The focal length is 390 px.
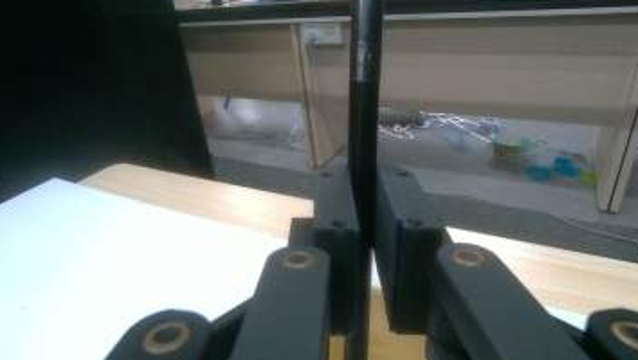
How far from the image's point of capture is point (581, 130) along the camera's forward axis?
1.830 m

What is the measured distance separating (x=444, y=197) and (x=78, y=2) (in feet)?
4.568

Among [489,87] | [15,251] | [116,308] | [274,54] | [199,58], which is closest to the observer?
[116,308]

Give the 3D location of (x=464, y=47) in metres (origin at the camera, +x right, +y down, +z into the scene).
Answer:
(0.489, -0.447, 1.298)

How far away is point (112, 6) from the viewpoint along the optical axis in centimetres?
116.6

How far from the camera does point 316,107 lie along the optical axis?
5.426 ft

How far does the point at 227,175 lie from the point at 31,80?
0.969m

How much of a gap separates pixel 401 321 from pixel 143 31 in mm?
1345

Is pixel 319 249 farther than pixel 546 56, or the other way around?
pixel 546 56

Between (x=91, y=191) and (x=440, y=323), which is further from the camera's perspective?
(x=91, y=191)

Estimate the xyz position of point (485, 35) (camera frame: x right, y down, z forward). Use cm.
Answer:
(54.1, -47.1, 124.8)

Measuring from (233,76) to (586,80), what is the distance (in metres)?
1.343

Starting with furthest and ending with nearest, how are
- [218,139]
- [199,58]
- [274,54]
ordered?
[218,139]
[199,58]
[274,54]

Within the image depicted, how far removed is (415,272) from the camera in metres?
0.078

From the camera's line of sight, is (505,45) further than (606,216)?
No

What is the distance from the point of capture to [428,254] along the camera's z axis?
77mm

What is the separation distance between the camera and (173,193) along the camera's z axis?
20.55 inches

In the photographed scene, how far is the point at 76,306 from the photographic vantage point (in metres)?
0.339

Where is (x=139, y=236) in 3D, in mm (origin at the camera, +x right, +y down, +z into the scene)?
(-189, 60, 417)

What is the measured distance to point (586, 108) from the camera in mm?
1234

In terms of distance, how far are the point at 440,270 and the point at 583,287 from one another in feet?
1.070

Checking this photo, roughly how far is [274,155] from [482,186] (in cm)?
98.7

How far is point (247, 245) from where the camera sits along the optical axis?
385 millimetres
